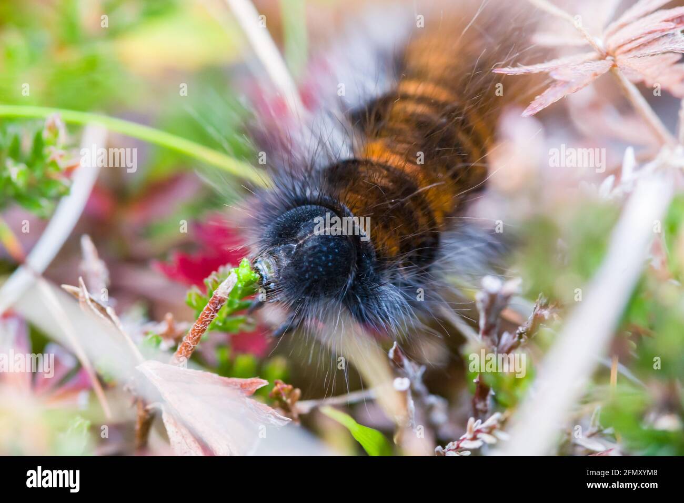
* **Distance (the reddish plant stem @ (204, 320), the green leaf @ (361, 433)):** 0.4 in
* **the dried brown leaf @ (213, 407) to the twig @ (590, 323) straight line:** 0.7 in
